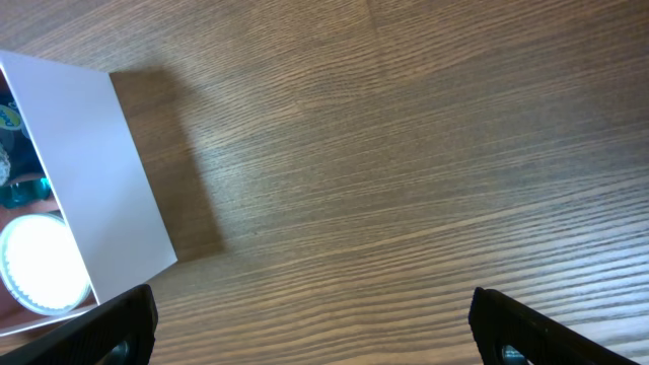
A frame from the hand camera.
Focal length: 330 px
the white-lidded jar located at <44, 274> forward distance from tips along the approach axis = 4.9 inches
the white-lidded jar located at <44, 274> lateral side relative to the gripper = Left
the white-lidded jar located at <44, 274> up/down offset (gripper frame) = Down 3.8 inches
